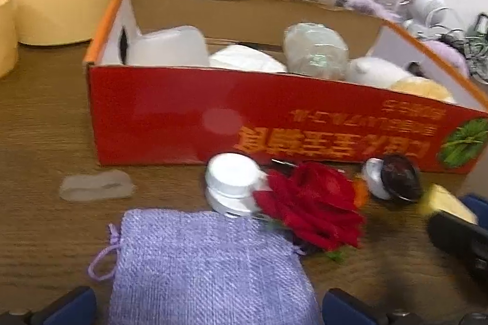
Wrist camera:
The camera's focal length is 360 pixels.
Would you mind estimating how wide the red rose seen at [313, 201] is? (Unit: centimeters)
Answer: 5.8 centimeters
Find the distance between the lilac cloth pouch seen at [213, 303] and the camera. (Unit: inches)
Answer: 6.2 inches
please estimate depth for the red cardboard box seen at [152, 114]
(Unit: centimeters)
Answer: 19.5 centimeters
